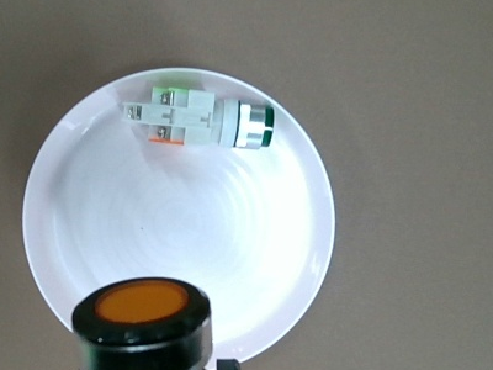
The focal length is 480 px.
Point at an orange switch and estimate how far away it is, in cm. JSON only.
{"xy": [142, 328], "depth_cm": 11.3}
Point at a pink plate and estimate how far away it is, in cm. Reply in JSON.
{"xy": [174, 247], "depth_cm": 30.0}
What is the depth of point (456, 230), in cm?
29.8
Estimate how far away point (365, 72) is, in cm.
28.4
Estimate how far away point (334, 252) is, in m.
0.301
